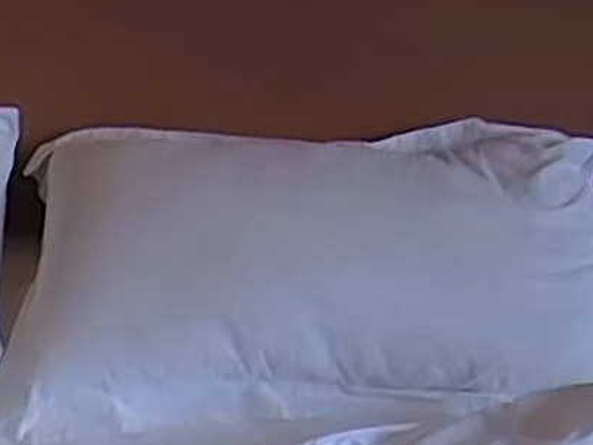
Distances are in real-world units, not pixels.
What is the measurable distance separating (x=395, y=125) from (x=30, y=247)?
535 mm

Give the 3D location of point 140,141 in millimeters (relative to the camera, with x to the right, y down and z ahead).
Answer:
(-210, -108, 1239)

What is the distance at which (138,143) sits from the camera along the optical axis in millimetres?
1242

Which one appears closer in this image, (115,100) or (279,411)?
(279,411)

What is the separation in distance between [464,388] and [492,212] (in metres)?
0.224

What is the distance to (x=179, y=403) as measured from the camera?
1.031 meters

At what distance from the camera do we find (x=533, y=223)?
112.7cm

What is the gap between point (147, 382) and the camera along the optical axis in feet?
3.331

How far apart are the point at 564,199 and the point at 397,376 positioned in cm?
30.9

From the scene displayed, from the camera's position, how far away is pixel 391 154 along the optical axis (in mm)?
1230

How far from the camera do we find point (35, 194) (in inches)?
50.20

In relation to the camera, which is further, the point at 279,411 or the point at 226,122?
the point at 226,122

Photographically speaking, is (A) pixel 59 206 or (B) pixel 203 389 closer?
(B) pixel 203 389

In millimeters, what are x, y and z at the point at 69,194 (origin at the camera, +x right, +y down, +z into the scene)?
(-315, -39, 1278)

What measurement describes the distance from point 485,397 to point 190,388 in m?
0.329

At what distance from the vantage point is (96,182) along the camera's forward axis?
4.175 ft

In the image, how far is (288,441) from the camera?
3.315 ft

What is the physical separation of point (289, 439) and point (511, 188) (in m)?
0.402

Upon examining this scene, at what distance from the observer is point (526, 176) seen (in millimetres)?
1157

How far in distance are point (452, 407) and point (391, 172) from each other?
1.056 ft

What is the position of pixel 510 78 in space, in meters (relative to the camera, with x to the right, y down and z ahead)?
(0.260, -0.176, 1.155)
